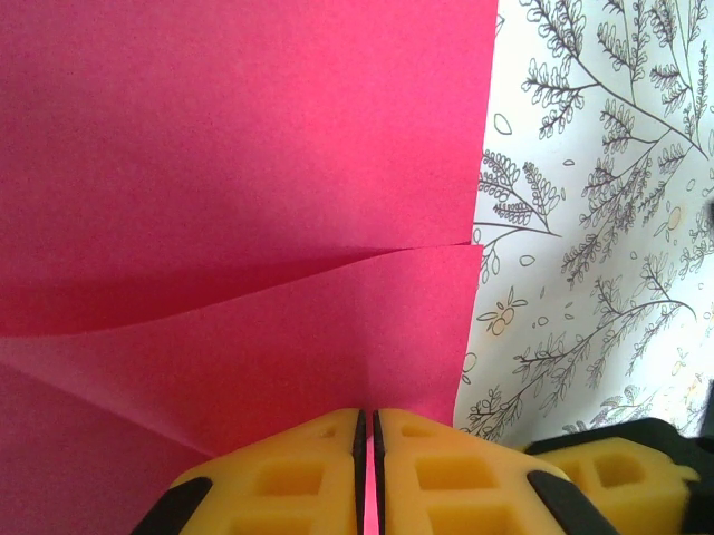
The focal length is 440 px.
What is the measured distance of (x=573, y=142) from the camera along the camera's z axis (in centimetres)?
11.1

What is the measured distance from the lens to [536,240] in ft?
0.37

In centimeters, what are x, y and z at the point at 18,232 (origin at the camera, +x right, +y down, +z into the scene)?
(-4.2, -0.4, 5.3)

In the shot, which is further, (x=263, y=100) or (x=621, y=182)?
(x=621, y=182)

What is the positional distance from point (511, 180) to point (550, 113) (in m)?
0.02

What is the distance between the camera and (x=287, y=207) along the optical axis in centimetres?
7.1

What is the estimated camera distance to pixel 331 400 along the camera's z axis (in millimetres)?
87

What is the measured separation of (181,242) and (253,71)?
27mm

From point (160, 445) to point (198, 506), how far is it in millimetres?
18

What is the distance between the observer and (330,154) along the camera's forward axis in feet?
0.24

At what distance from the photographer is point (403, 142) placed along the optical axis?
80 mm

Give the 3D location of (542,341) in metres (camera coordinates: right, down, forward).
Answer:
(0.054, 0.022, 0.129)

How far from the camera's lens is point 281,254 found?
0.240 ft

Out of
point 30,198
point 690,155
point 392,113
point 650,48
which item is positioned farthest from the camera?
point 690,155

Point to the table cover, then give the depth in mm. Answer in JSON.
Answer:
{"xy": [602, 223], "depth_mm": 130}

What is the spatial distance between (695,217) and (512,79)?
0.13 m

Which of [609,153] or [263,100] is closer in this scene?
[263,100]

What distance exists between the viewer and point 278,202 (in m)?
0.07
